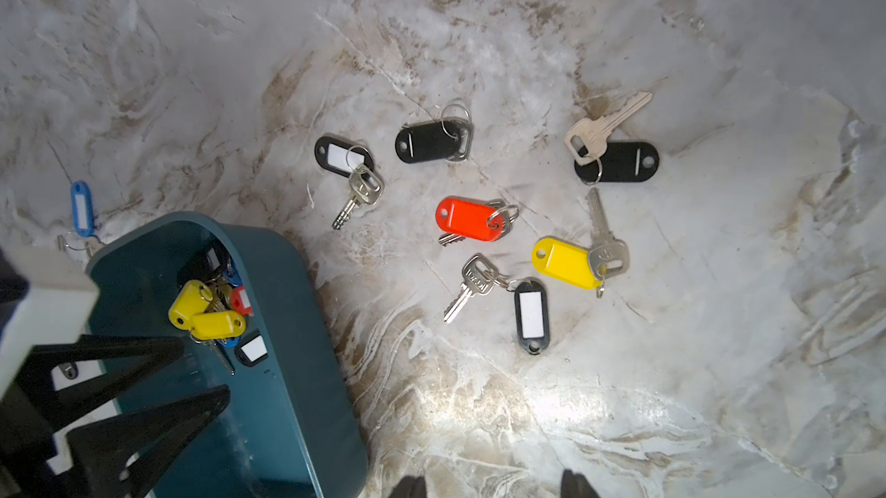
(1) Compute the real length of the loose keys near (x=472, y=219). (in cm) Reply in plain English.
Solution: The estimated length of the loose keys near (x=472, y=219) is 5.6 centimeters.
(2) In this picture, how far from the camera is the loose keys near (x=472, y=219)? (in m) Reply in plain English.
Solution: Measured from the camera, the loose keys near (x=472, y=219) is 0.239 meters away.
